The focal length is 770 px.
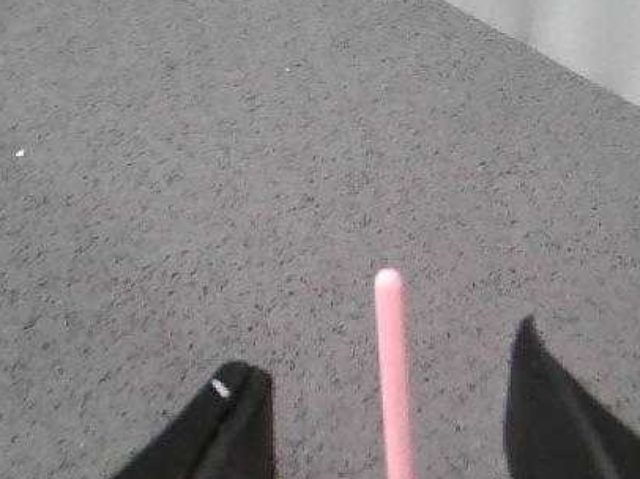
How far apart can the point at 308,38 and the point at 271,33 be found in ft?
0.10

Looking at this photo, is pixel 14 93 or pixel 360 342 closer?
pixel 360 342

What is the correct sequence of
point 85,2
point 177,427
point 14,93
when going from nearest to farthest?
point 177,427 < point 14,93 < point 85,2

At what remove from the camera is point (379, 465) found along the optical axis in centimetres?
38.9

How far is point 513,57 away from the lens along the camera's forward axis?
0.62 meters

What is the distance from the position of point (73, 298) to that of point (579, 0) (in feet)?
1.34

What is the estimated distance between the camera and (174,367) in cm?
43.3

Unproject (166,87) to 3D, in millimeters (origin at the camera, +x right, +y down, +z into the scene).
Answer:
(-119, -118, 608)

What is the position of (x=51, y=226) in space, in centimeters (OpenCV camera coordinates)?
(-17.1, -0.9, 51.0)

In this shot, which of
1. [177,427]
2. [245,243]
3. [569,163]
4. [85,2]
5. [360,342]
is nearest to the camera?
[177,427]

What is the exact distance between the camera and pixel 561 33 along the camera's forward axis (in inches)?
23.34

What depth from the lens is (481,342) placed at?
1.424 feet

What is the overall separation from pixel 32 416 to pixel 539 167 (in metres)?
0.35

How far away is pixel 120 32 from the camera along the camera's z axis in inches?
26.14

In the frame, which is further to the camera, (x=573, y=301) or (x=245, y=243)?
(x=245, y=243)

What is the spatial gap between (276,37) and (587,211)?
0.30 metres

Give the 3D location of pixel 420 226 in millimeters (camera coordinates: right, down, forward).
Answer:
(64, -9, 496)

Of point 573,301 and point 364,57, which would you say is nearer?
point 573,301

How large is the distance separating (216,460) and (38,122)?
54.4 cm

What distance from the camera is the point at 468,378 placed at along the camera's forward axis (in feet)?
1.37

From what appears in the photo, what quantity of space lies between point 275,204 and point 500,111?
18.8 cm

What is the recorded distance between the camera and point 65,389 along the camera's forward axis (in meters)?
0.43

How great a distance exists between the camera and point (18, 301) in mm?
470
